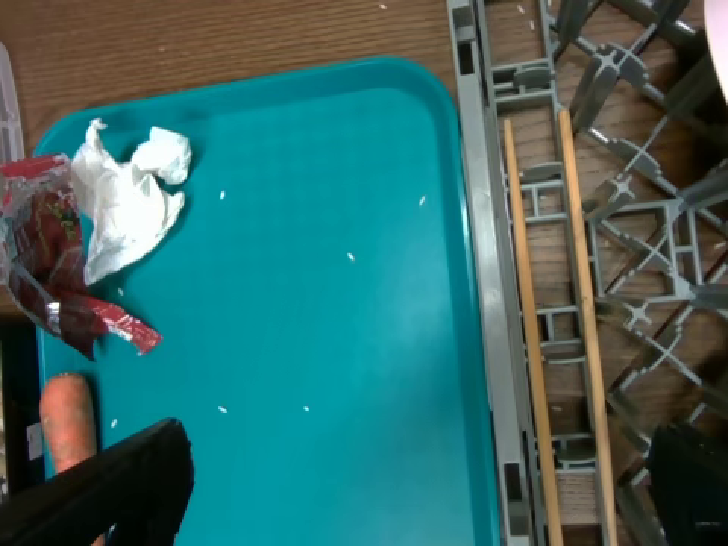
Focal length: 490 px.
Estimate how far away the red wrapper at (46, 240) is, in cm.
29.2
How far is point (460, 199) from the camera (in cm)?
29.0
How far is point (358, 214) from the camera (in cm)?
31.1
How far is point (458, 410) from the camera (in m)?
0.297
